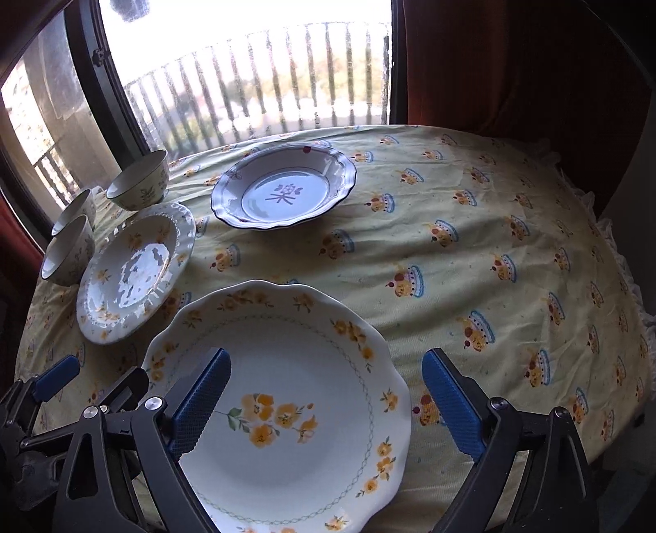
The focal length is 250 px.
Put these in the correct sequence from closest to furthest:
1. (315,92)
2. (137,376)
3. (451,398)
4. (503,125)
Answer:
(451,398) < (137,376) < (503,125) < (315,92)

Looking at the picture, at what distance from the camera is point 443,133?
38.1 centimetres

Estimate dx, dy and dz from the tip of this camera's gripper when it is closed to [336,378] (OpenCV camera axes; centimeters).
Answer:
(0.7, 3.5, 4.8)

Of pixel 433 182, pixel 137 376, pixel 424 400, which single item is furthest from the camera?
pixel 433 182

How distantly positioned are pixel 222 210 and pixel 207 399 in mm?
229

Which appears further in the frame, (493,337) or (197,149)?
(197,149)

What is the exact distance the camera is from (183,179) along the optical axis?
1.213ft

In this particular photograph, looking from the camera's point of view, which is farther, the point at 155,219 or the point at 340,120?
the point at 340,120

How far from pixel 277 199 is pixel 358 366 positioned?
22.1cm

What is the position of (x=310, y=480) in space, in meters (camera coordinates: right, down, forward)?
(-0.012, 0.144, 0.140)

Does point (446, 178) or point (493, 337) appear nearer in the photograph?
point (493, 337)

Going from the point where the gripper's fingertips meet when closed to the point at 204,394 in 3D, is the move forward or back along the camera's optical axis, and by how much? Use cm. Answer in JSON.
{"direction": "back", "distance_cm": 4.8}

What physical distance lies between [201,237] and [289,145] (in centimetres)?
17.9

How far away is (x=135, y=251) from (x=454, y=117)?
60.2 cm

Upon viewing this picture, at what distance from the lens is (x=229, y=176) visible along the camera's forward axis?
0.980 ft

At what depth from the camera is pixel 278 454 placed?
153mm

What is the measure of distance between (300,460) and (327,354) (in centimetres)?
8.5

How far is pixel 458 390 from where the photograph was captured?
77 millimetres

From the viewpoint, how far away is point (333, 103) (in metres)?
0.531

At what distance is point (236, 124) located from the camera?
1.827ft

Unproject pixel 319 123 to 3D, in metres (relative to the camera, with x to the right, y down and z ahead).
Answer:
(-0.017, -0.421, 0.579)

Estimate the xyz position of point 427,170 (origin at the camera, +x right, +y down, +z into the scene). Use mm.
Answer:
(146, -161, 321)

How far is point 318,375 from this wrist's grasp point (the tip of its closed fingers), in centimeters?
6.5

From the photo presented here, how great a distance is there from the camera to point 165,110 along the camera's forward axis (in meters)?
0.471

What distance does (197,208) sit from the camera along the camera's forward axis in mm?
314

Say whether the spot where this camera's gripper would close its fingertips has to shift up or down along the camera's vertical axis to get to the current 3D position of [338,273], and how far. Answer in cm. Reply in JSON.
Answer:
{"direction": "up", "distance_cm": 4.4}

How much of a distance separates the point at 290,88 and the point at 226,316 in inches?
23.22
